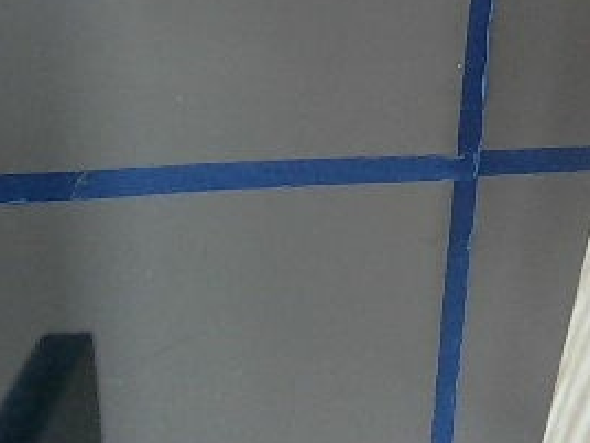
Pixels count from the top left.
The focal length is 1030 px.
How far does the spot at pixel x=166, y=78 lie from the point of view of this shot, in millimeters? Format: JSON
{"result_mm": 336}
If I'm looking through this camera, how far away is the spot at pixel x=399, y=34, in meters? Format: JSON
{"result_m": 0.353}
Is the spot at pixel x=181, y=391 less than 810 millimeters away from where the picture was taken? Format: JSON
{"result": true}
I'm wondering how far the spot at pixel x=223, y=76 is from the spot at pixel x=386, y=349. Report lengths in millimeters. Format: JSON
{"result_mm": 125}
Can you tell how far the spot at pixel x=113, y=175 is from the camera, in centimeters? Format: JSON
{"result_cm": 34.3}
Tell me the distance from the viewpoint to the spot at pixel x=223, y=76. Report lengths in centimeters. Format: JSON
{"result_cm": 34.1}
